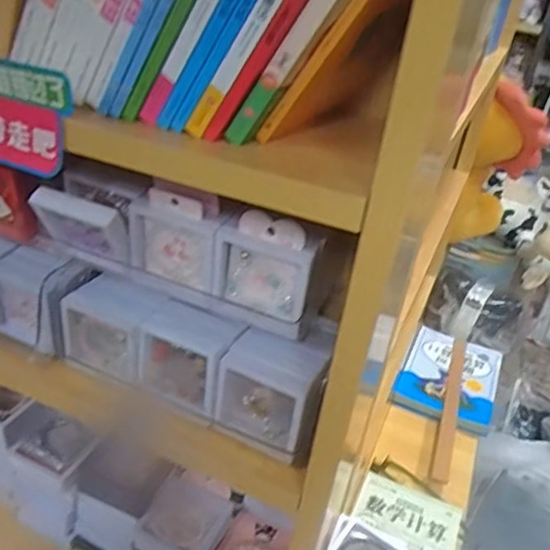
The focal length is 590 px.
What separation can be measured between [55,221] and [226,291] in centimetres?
18.6

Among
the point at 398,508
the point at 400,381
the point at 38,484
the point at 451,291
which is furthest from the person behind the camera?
the point at 451,291

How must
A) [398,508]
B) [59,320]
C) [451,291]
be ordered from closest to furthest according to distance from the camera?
[59,320] < [398,508] < [451,291]

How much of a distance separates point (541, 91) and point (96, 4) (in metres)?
2.582

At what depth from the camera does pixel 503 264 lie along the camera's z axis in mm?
2391

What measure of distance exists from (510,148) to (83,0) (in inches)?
45.42

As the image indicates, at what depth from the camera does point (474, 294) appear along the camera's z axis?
61.38 inches

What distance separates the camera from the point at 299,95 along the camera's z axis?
43.0 cm

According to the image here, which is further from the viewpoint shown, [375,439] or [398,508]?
[375,439]

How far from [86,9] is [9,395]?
21.29 inches

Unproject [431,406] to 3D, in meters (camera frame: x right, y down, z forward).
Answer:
(0.356, 0.300, 1.343)

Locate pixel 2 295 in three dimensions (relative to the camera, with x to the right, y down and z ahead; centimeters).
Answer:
(-31.2, 2.4, 66.6)

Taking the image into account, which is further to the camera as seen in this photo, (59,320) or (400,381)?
(400,381)

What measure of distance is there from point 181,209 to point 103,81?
0.130 metres

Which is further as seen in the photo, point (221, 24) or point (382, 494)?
point (382, 494)

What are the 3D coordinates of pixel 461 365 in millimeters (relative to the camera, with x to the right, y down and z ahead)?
(460, 223, 1457)

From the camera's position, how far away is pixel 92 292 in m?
0.633

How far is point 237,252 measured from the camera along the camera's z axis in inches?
21.14

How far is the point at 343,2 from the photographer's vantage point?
37.3 centimetres

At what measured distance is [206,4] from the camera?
0.395 m

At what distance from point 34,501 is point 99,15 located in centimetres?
62.9

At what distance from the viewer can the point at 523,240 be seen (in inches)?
91.59

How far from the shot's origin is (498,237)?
7.811ft
